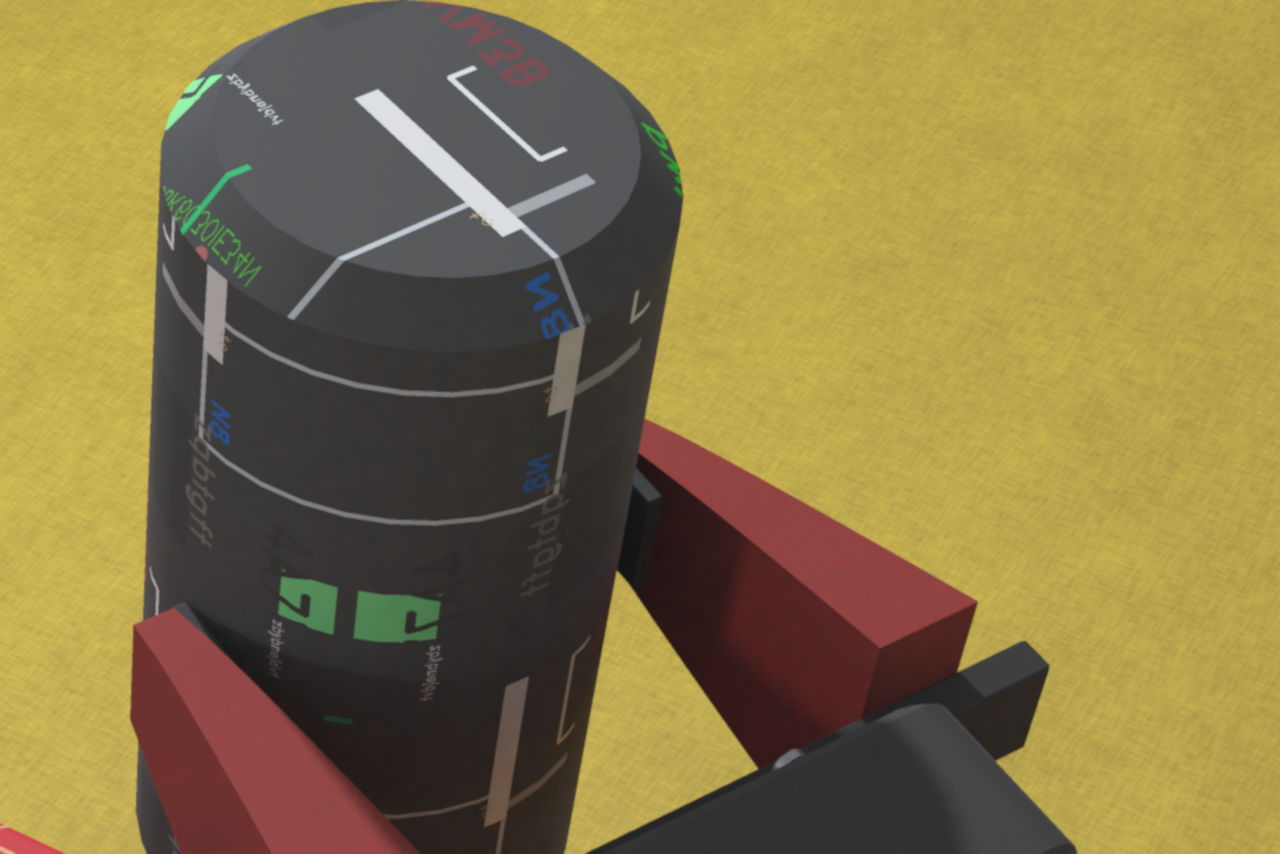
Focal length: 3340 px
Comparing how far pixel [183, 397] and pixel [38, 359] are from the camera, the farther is pixel [38, 359].
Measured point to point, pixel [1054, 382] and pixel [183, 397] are 1667 mm apart.
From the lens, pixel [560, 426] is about 400 mm away.
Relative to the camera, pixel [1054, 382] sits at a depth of 2046 mm.
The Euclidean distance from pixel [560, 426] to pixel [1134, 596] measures 1556 mm.
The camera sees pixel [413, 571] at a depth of 409 mm.
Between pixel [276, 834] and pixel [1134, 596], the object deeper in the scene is pixel [1134, 596].
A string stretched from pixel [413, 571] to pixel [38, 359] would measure 1736 mm.
